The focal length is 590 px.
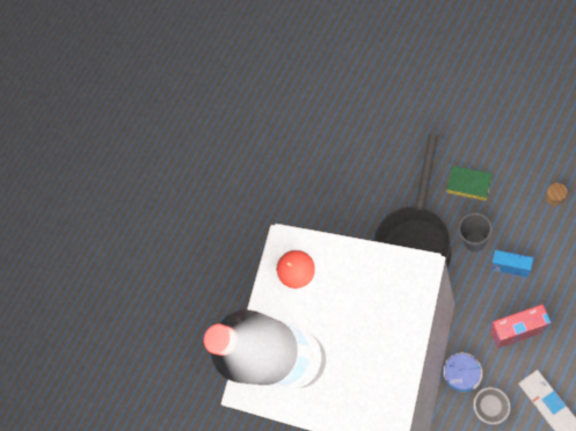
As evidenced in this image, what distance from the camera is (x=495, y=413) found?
1198 mm

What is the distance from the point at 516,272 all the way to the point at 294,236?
1.859 feet

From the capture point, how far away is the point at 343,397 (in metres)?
0.874

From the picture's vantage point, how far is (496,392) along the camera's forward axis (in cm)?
116.1

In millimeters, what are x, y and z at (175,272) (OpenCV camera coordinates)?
(-287, 149, 1531)

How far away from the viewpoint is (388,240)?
1.381 m

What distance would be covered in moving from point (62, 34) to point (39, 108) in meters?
0.257

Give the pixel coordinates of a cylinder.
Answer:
(556,194)

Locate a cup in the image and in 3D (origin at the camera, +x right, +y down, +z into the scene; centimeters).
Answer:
(491, 406), at (43.2, 40.3, 120.4)

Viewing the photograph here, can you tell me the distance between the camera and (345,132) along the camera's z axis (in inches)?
59.30

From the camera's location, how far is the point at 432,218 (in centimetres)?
131.6

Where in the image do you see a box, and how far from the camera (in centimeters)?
(558,416), 112.9 centimeters

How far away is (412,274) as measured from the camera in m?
0.899

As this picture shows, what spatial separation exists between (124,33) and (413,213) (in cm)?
107.7

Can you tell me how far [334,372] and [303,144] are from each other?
773 millimetres

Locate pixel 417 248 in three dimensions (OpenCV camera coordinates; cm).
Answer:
(30.5, 7.8, 135.4)

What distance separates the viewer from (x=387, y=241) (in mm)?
1381
